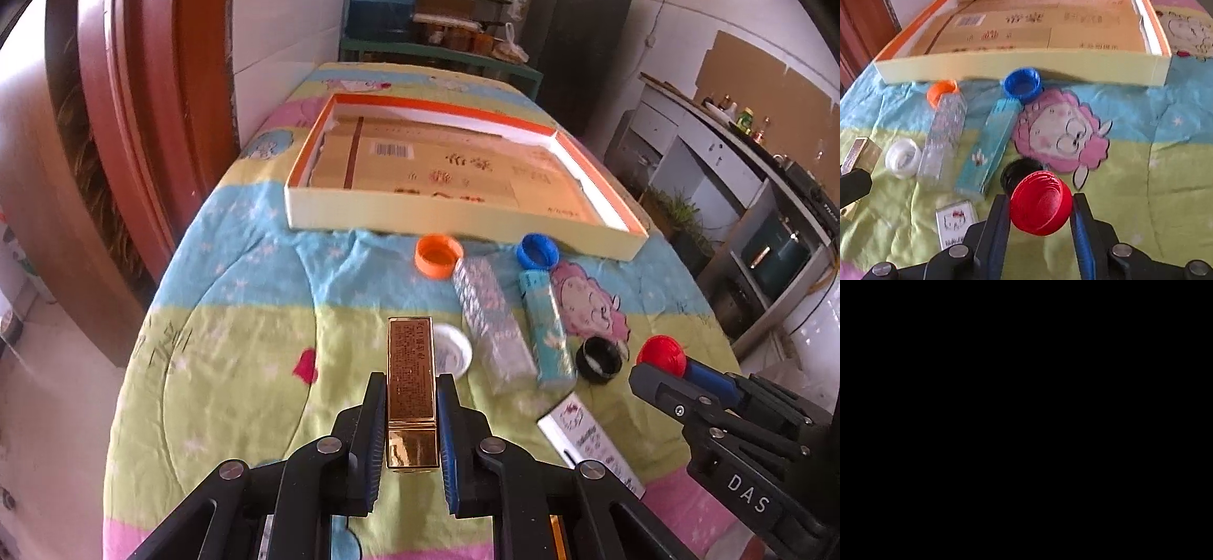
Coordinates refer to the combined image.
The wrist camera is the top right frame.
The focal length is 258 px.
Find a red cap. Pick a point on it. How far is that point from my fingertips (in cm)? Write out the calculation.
Where the fingertips would meet: at (1043, 206), depth ≈ 12.9 cm
Red cap: at (1040, 208), depth ≈ 10.7 cm
Ahead = object depth - fingertip depth = 10.7 - 12.9 = -2.2 cm
Right of the fingertips ≈ -0.2 cm
Down from the fingertips ≈ -0.5 cm
Distance = sqrt(ahead^2 + right^2 + down^2) = sqrt((-2.2)^2 + (-0.2)^2 + (-0.5)^2) = 2.3 cm
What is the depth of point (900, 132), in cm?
20.7
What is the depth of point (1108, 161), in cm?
16.7
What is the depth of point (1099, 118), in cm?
19.1
